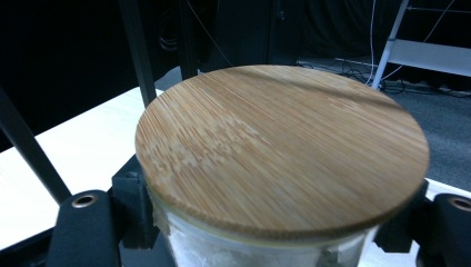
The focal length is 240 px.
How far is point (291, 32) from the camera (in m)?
1.673
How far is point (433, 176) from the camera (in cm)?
113.2
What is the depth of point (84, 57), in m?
1.080
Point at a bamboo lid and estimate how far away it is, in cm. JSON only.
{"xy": [280, 147], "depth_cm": 7.2}
